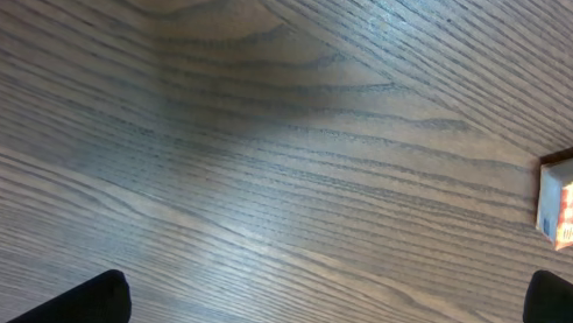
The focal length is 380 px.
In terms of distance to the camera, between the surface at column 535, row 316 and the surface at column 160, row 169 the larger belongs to the surface at column 160, row 169.
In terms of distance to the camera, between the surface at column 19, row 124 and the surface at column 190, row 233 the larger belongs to the surface at column 190, row 233.
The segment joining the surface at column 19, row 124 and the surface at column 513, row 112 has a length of 0.27 metres.
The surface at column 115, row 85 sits 0.20 metres from the camera.
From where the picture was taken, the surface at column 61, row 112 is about 0.20 metres away.
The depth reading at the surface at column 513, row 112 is 0.21 metres.
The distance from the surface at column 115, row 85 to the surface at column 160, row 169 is 0.05 metres.
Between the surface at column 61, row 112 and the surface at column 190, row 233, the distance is 0.10 metres.
